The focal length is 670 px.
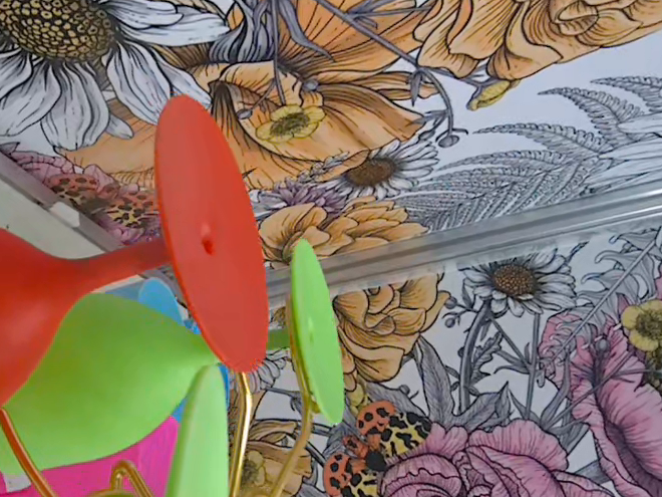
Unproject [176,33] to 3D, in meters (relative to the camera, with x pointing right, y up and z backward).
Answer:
(-0.126, 0.159, -0.533)

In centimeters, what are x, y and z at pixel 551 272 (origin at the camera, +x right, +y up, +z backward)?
(25.6, -3.1, -94.2)

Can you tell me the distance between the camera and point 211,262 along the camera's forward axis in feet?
0.61

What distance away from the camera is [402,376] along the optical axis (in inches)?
37.00

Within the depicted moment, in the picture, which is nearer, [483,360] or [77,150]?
[77,150]

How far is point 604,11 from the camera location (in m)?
0.63

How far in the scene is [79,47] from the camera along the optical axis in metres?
0.52

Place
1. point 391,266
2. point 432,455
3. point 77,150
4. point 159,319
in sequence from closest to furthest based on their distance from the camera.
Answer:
point 159,319 → point 77,150 → point 432,455 → point 391,266

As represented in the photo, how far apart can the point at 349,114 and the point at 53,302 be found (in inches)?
20.03

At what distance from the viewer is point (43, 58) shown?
520 millimetres

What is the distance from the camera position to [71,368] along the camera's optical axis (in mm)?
280

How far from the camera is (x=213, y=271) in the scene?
188mm

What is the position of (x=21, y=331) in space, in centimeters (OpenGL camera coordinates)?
(-9.9, -2.5, -19.9)

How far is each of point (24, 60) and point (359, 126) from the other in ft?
1.07

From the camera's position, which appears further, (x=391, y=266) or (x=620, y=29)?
(x=391, y=266)

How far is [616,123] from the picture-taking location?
0.80 metres

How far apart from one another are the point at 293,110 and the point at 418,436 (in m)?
0.45

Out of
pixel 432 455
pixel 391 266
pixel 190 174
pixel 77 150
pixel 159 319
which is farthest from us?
pixel 391 266

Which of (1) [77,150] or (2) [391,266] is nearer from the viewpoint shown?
(1) [77,150]

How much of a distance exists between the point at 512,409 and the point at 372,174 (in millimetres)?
329

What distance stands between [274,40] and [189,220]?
1.359 feet

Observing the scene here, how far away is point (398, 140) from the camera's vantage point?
2.428 feet

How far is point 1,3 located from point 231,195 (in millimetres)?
358
